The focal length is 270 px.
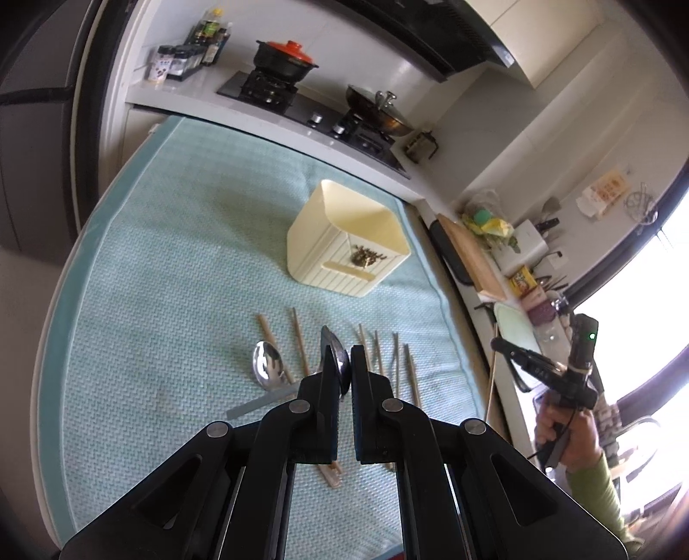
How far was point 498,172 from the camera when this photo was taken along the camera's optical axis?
95.0 centimetres

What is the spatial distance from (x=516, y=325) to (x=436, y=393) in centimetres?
46.6

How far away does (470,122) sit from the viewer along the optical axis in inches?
39.66

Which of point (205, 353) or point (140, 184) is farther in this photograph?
point (140, 184)

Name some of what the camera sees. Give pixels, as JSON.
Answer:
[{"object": "spoon", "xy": [340, 366]}]

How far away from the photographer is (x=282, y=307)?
1.255 feet

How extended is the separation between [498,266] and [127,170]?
1.298m

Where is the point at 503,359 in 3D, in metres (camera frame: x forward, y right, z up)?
(0.566, 0.407, -0.186)

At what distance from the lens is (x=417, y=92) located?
1.053 metres

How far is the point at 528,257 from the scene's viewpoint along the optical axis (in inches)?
36.76

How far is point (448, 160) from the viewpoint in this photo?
43.67 inches

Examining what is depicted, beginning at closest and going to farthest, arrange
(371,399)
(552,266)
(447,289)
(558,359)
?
(371,399)
(447,289)
(558,359)
(552,266)

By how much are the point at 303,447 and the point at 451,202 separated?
1.194 meters

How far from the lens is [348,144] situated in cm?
79.3

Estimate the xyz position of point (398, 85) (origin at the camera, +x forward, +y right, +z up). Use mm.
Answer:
(1014, 273, 982)

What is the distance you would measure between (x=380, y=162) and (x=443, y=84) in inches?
29.07

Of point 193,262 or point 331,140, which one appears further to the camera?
point 331,140

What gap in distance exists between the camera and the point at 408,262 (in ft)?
2.240
